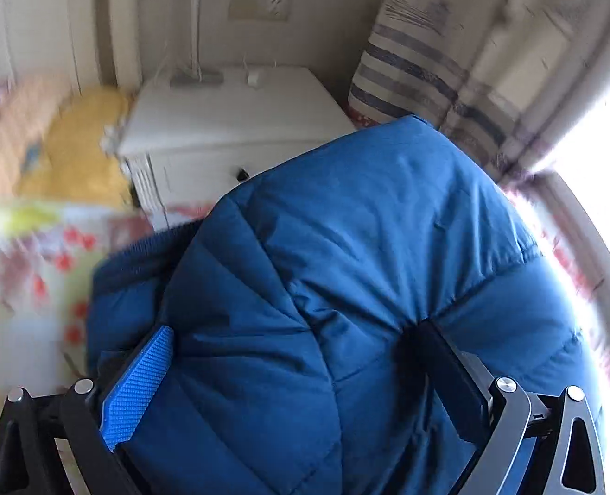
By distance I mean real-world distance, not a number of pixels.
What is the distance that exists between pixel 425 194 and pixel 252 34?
80.7cm

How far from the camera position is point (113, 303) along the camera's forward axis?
99 mm

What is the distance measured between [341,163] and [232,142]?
18.55 inches

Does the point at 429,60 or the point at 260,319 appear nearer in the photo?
the point at 260,319

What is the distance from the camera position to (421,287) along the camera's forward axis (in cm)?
10.7

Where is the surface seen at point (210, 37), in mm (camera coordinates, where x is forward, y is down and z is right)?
(607, -587, -257)

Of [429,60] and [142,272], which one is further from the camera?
[429,60]

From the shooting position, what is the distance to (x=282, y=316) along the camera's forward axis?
9.2 centimetres

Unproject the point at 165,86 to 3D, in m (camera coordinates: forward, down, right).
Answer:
(0.597, -0.422, -0.359)

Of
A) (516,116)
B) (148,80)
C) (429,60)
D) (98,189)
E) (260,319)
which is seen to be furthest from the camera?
(148,80)

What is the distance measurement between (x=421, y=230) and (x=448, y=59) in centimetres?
61.8

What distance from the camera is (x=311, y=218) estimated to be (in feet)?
0.343

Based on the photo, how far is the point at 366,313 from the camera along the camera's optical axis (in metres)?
0.097

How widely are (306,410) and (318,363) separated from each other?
16mm

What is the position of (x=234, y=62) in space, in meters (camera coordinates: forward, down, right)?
(0.697, -0.546, -0.203)

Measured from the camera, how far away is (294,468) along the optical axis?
73mm

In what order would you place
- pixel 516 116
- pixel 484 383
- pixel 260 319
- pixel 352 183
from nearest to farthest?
1. pixel 484 383
2. pixel 260 319
3. pixel 352 183
4. pixel 516 116

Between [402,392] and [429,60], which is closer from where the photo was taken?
[402,392]

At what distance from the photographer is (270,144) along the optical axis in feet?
1.837

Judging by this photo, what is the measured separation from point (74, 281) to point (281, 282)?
0.599 ft

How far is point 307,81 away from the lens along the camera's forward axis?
28.20 inches

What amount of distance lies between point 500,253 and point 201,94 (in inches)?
27.30

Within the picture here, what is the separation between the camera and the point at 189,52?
24.47 inches
